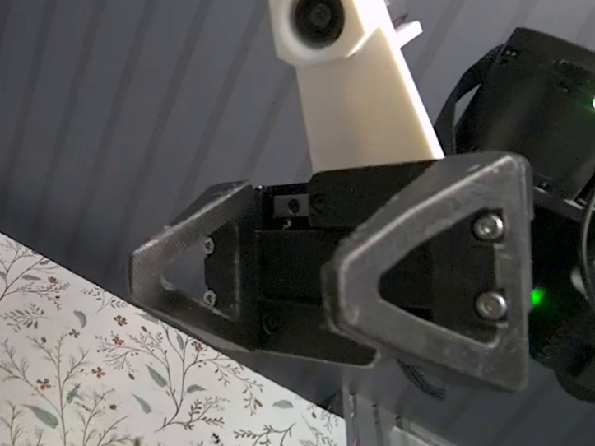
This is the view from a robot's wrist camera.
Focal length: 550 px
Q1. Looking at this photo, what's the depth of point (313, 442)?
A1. Somewhere near 61.9 cm.

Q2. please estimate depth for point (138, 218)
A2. Looks like 67.5 cm.

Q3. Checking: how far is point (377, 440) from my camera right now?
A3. The depth is 68.6 cm.

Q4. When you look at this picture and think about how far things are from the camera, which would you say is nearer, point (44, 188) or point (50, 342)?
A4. Point (50, 342).

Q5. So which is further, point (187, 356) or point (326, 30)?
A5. Point (187, 356).

